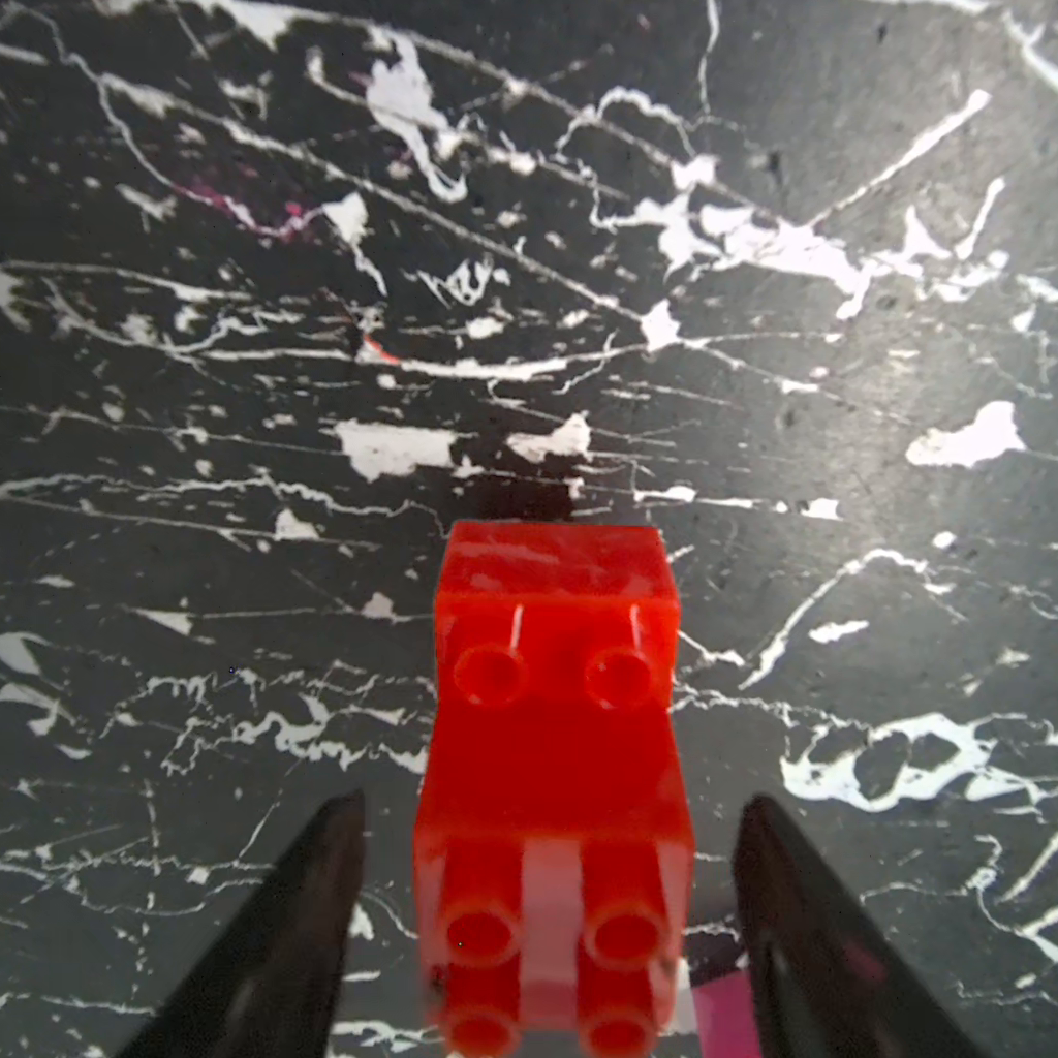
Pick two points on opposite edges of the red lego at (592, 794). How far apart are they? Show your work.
Actual size ≈ 3.1 cm
Edges: (422, 789), (685, 798)
Apparent size = √((685 - 422)² + (798 - 789)²) = 263 px
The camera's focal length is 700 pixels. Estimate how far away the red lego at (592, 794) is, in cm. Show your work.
Depth = focal length · actual size / apparent size = 700 · 3.1 / 263 = 8.3 cm
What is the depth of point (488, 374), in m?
0.119
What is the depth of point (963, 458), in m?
0.124
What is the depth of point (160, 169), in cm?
10.7
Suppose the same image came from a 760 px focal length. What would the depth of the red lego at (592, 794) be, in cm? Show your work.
Depth = focal length · actual size / apparent size = 760 · 3.1 / 263 = 9.0 cm
